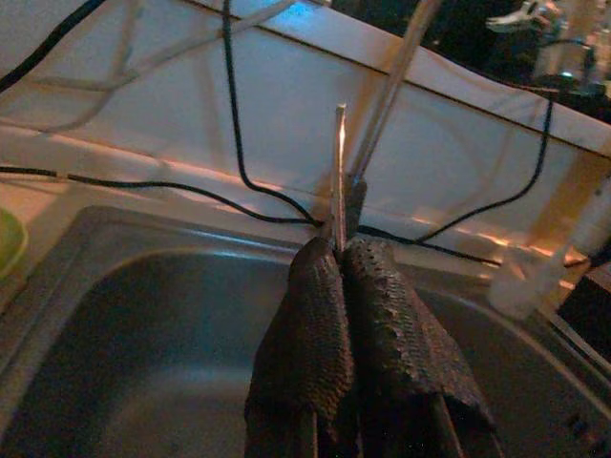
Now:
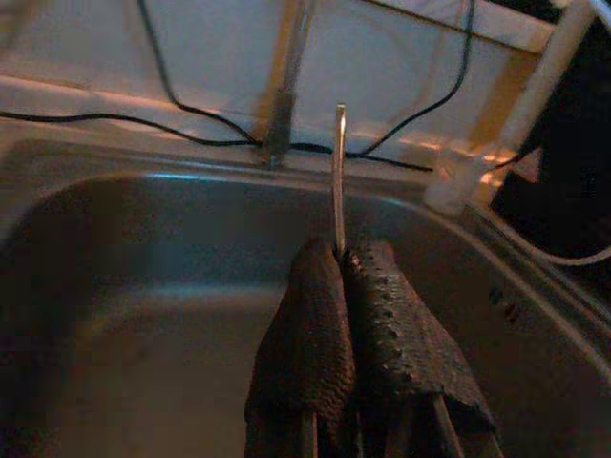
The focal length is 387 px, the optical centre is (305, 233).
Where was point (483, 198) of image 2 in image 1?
[553, 304]
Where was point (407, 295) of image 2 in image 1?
on the gripper
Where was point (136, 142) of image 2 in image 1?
[197, 214]
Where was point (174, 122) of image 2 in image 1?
[236, 196]
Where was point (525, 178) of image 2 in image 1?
[603, 288]
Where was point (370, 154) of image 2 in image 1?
[428, 241]
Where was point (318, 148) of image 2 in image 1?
[378, 232]
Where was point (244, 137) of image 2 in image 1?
[304, 216]
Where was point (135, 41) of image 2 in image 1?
[212, 117]
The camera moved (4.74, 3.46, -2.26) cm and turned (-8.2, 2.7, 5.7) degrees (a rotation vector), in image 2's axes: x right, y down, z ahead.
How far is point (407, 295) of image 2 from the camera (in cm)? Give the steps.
Same point in image 1: it moves with the camera, so can't triangulate
Estimated depth ≈ 7.0 cm
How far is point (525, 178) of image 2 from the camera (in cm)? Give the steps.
Same point in image 1: (603, 288)
Lens distortion: small
Corrected for the turn = (603, 288) rotated by (8.2, -2.7, -5.7) degrees = (575, 204)
Parallax in x = 575 - 525 = 50 px
Pixels from centre = 575 - 305 = 270 px
Depth = (focal length × move right - pixels from centre × move ahead) / parallax = (387 × 4.74 - 270 × (-2.26)) / 50 = (1834.38 - (-610.2)) / 50 = 2444.58 / 50 = 48.9 cm
